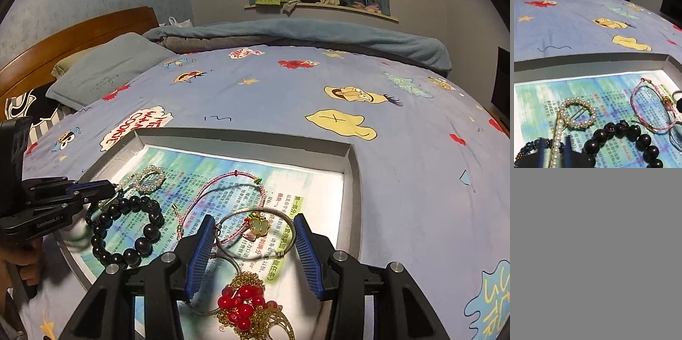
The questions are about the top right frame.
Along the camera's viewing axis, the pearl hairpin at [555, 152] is 4.9 in out.
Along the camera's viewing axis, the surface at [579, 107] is 6.8 in out.
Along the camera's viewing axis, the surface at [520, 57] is 8.6 in out.
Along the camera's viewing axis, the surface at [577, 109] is 6.7 in out.
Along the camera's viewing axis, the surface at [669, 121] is 7.7 in out.
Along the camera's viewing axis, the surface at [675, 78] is 10.6 in out.
